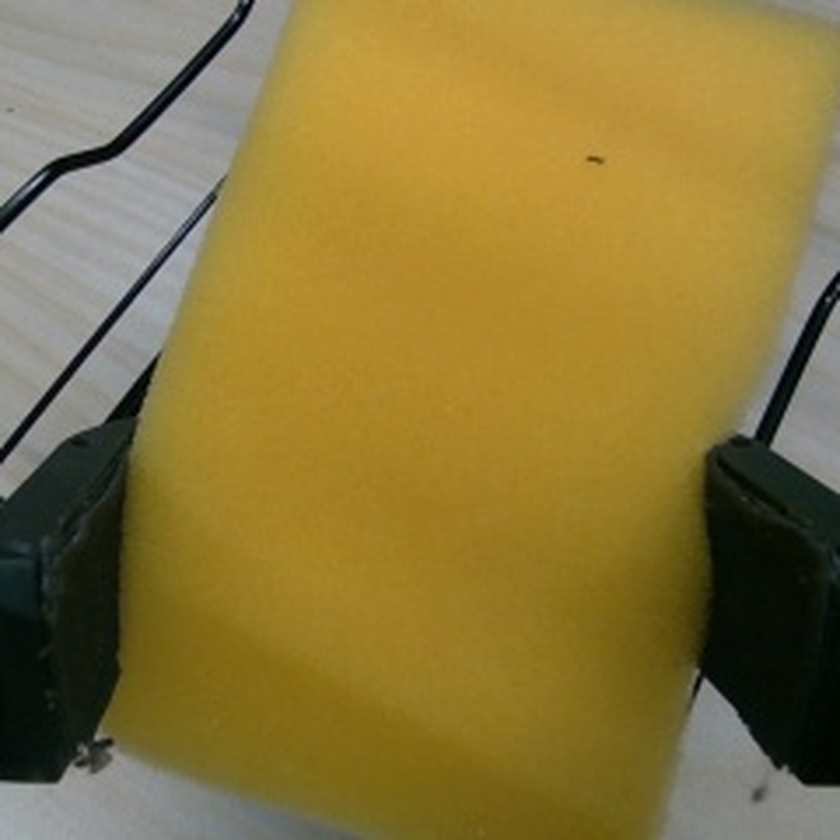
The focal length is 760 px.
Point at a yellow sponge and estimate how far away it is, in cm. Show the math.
Pixel: (474, 334)
Opposite edges: (181, 322), (700, 453)
Apparent size = √((700 − 181)² + (453 − 322)²) = 535 px
Physical size ≈ 6.2 cm
Depth = focal length × physical size / apparent size = 760 × 6.2 / 535 = 8.8 cm
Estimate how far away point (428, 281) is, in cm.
8.8
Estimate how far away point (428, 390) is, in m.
0.09
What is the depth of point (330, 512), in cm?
8.6
